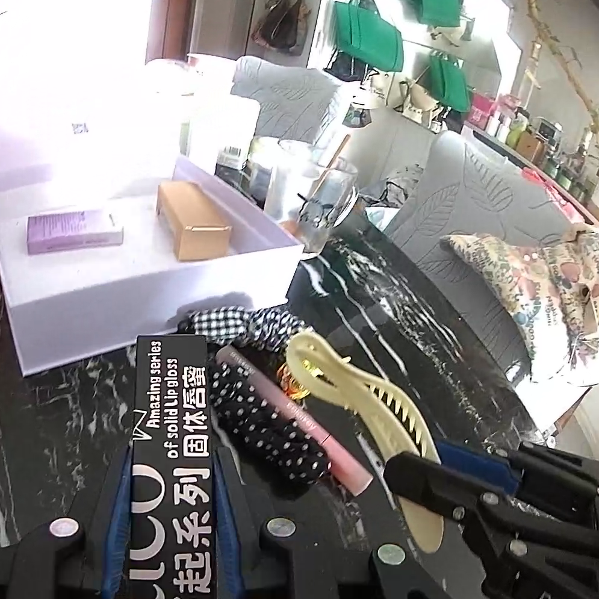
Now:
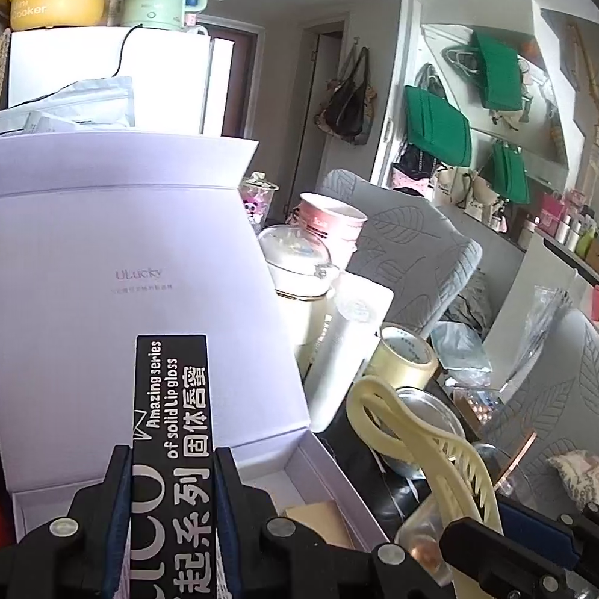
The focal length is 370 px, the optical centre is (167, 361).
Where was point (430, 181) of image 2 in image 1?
[362, 84]
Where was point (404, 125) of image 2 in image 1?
[334, 35]
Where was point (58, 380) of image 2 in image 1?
[18, 125]
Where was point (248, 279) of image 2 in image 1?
[135, 83]
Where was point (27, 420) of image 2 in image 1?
[0, 144]
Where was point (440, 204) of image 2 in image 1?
[376, 107]
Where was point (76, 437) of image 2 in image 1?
[27, 149]
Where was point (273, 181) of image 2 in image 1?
hidden
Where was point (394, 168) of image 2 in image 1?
[325, 72]
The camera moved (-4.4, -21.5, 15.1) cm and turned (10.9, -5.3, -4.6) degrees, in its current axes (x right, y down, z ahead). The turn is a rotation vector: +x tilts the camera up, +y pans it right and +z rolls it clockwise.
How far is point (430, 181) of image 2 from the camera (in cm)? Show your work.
In image 1: (362, 84)
Lens distortion: too large to triangulate
Depth ~ 136.7 cm
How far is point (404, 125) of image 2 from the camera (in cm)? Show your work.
In image 1: (334, 35)
Lens distortion: too large to triangulate
Depth ~ 124.9 cm
